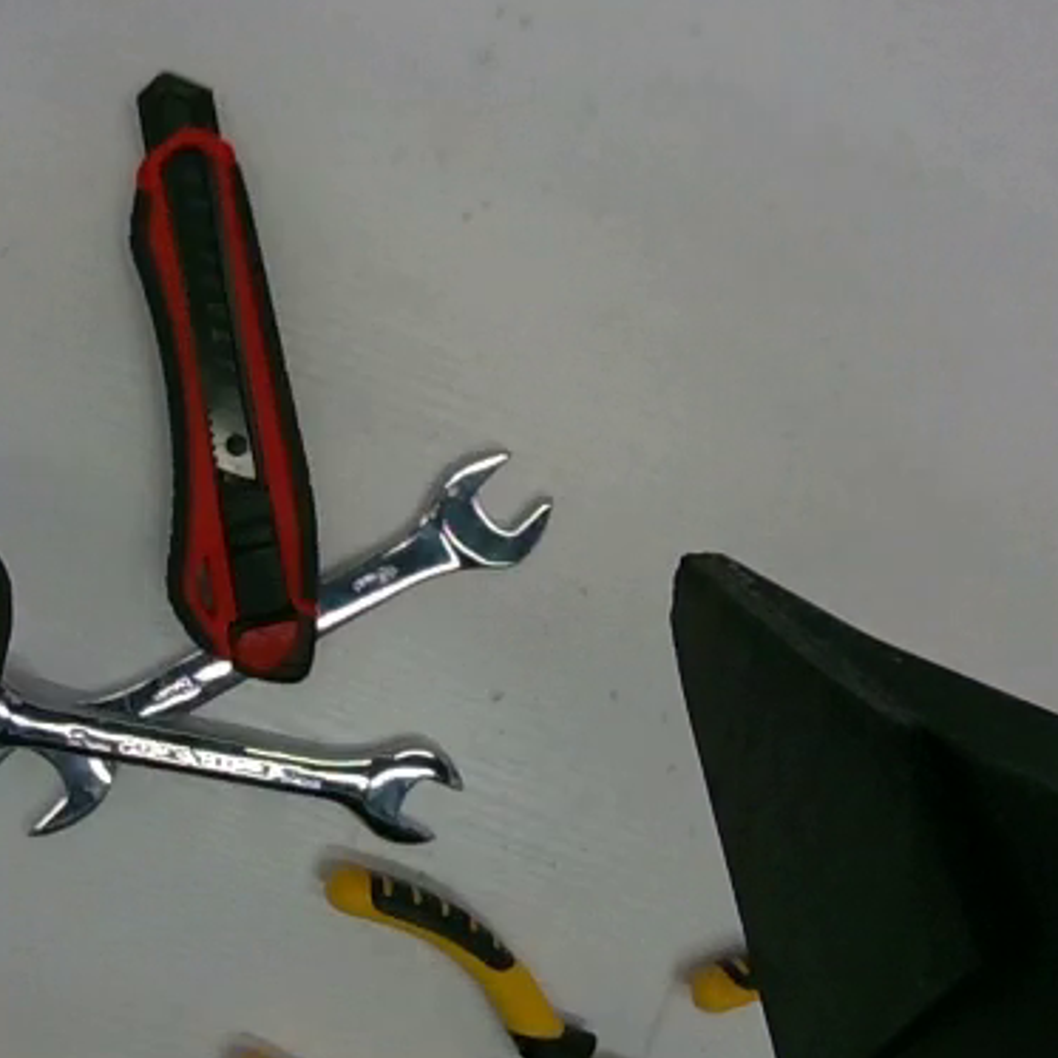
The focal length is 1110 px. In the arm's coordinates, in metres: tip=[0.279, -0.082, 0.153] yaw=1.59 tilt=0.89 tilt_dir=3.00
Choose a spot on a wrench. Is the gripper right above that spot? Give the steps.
Wrench: at (367, 781)
Going straight down, the gripper lands at: (254, 516)
Error right in the picture ≈ 0.032 m
Error up in the picture ≈ -0.077 m
Picture right, in the arm's axes = (cos(yaw), sin(yaw)) = (cos(1.59), sin(1.59)) = (-0.019, 1.000)
Picture up, in the arm's axes = (-sin(yaw), cos(yaw)) = (-1.000, -0.019)
Move = error right × picture right + error up × picture up = 0.032 × (-0.019, 1.000) + (-0.077) × (-1.000, -0.019) = (0.076, 0.033) m
Goal = tip + move = (0.279, -0.082) + (0.076, 0.033) = (0.355, -0.049) m
Length of the move = √(0.076² + 0.033²) = 0.083 m
Lined up (within 0.02 m)? 0.083 ≥ 0.02, so no
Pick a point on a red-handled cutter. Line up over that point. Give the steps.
Red-handled cutter: at (242, 540)
Going straight down, the gripper lands at: (254, 516)
Error right in the picture ≈ -0.003 m
Error up in the picture ≈ -0.006 m
Picture right, in the arm's axes = (cos(yaw), sin(yaw)) = (cos(1.59), sin(1.59)) = (-0.019, 1.000)
Picture up, in the arm's axes = (-sin(yaw), cos(yaw)) = (-1.000, -0.019)
Move = error right × picture right + error up × picture up = -0.003 × (-0.019, 1.000) + (-0.006) × (-1.000, -0.019) = (0.006, -0.003) m
Goal = tip + move = (0.279, -0.082) + (0.006, -0.003) = (0.285, -0.085) m
Length of the move = √(0.006² + (-0.003)²) = 0.007 m
Lined up before the move (within 0.02 m)? 0.007 < 0.02, so yes
